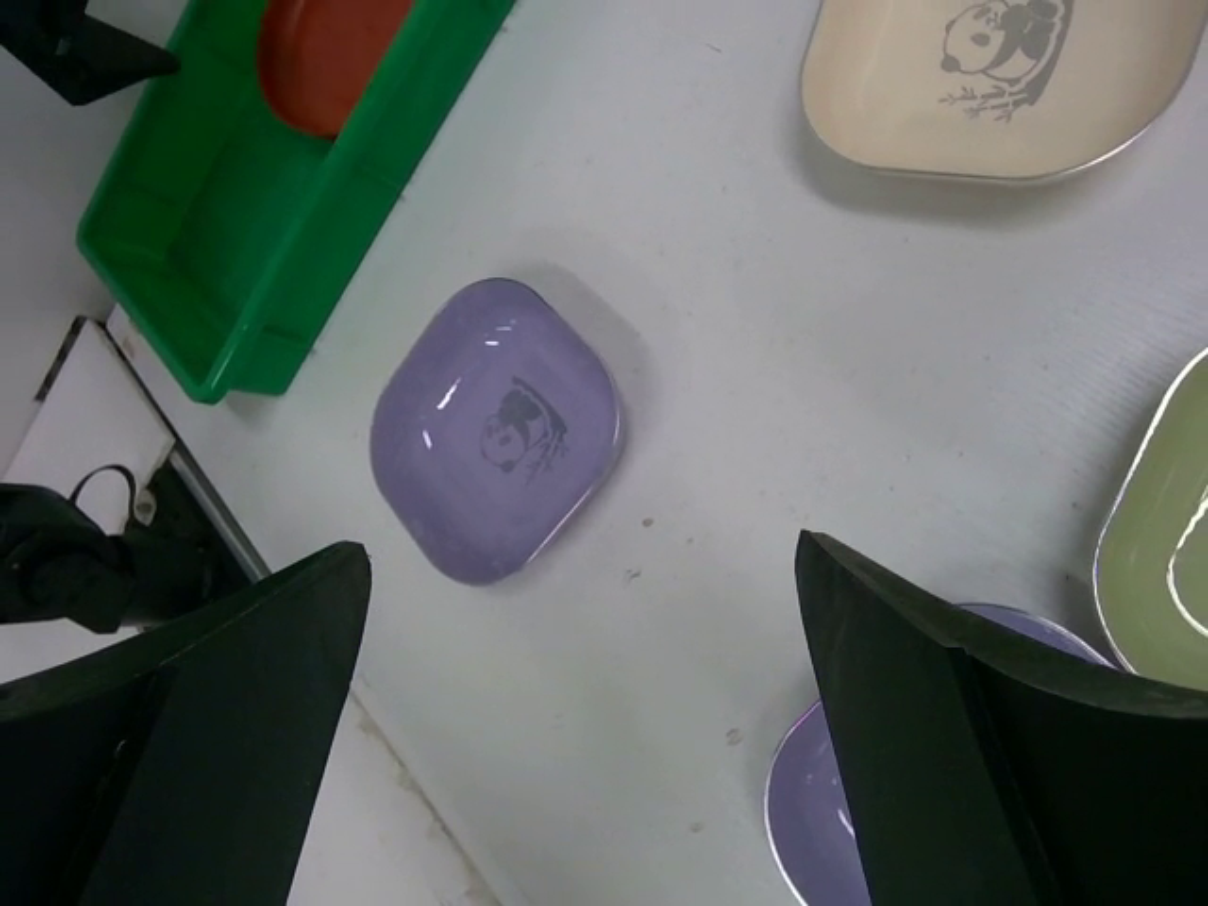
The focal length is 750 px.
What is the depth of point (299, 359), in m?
0.511
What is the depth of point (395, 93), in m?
0.438
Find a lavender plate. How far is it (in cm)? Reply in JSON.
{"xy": [497, 419], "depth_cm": 42.7}
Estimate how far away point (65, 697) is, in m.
0.073
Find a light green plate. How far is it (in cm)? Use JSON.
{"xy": [1152, 557], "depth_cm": 26.7}
